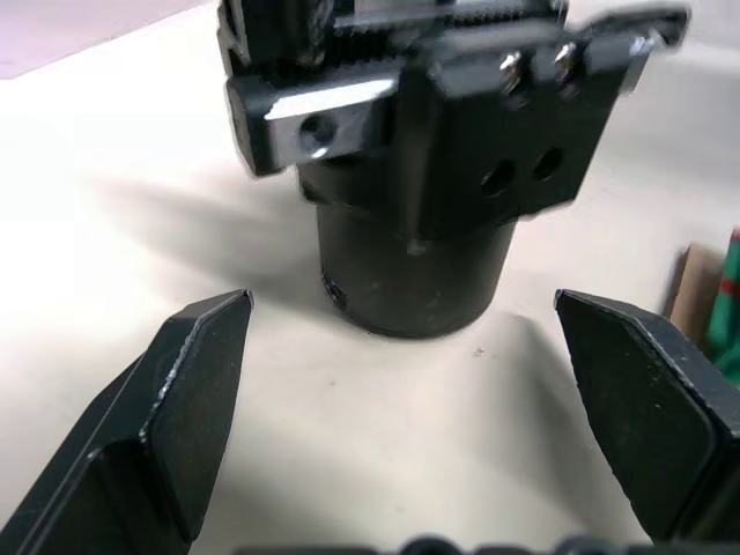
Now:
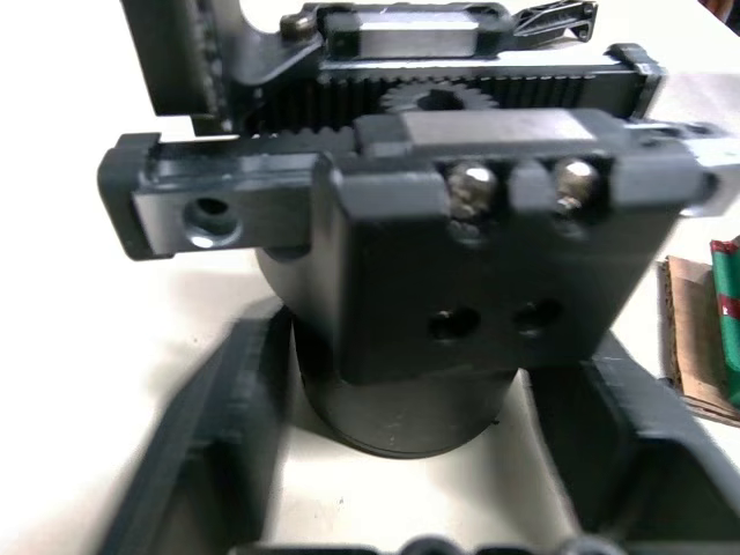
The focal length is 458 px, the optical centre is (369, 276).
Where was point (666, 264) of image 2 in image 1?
[687, 252]
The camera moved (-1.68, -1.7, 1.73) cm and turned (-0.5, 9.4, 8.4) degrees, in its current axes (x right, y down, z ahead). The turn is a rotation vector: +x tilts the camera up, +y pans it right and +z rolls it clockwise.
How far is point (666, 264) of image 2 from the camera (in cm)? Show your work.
Match in image 1: (687, 252)
Lens distortion: small
Without the rotation = (687, 252) rotated by (0.5, -9.4, -8.4) degrees = (580, 213)
Disparity in x = 580 - 666 = -86 px
Pixels from centre = 580 - 369 = 211 px
Depth = (focal length * move right - pixels from centre * move ahead) / disparity = (458 * (-1.68) - 211 * 1.73) / (-86) = (-769.44 - 365.03) / (-86) = -1134.47 / (-86) = 13.2 cm
